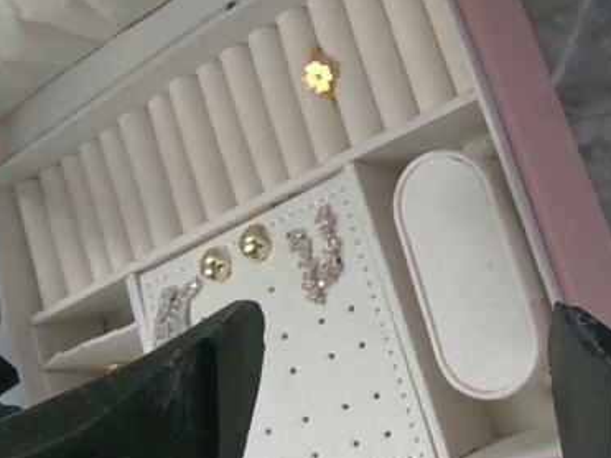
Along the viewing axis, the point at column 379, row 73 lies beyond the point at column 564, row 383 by 4.4 inches.
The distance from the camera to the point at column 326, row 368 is 9.2 inches.
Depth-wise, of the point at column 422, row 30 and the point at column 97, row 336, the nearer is the point at column 422, row 30.
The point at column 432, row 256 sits 7.9 inches from the camera.
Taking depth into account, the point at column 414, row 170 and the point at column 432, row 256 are 1.0 inches apart.
